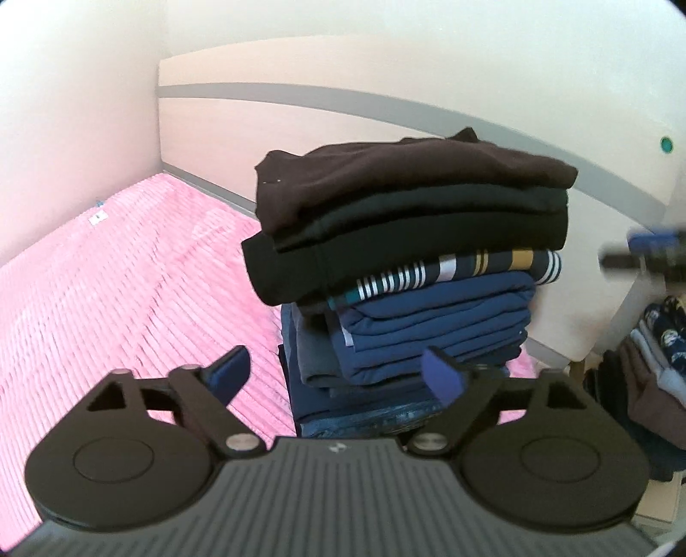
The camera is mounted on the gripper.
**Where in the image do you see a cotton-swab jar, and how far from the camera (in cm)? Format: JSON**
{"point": null, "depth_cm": null}

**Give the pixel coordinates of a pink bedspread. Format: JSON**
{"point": [129, 274]}

